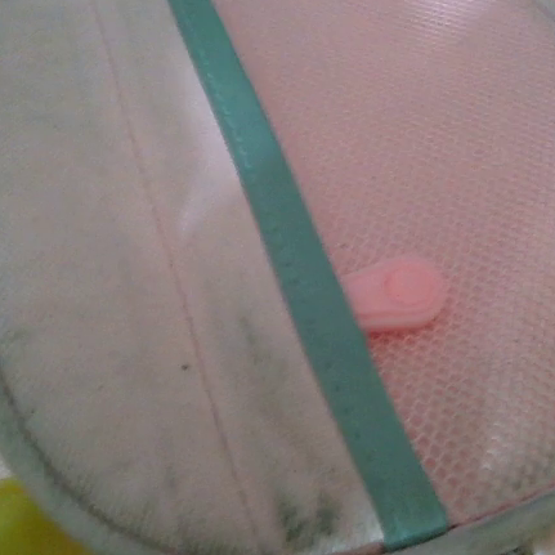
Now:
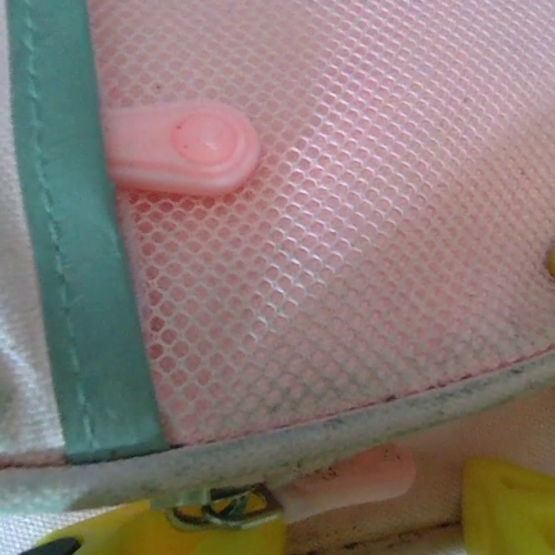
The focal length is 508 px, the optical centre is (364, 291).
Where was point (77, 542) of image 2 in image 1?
on the gripper
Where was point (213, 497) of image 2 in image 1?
on the gripper
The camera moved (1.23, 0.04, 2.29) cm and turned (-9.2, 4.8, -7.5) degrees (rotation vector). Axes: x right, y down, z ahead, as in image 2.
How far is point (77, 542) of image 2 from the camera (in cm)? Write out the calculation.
Same point in image 1: it moves with the camera, so can't triangulate
Depth by eye ≈ 6.4 cm
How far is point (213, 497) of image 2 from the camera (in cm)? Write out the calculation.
Same point in image 1: it moves with the camera, so can't triangulate
Depth by eye ≈ 6.7 cm
